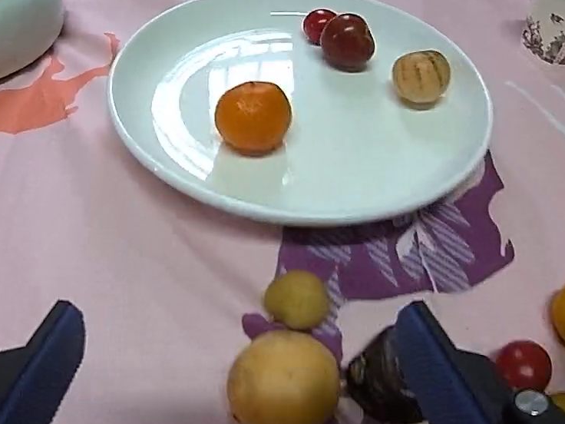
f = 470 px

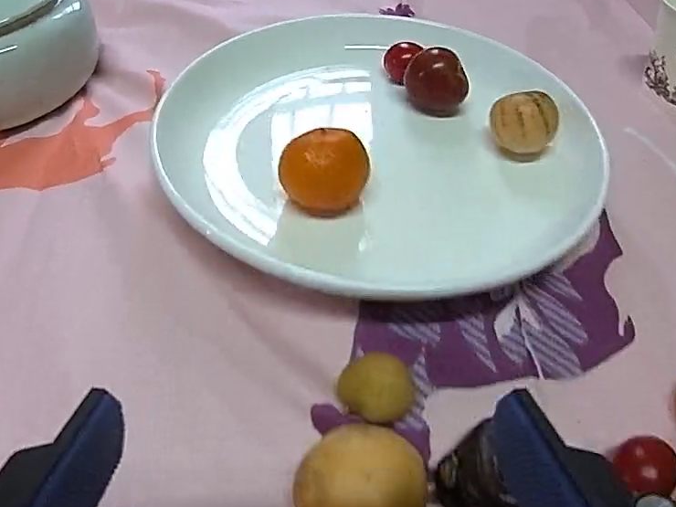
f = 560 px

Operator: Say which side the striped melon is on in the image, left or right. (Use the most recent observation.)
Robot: Right.
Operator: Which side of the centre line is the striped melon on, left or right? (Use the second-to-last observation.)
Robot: Right.
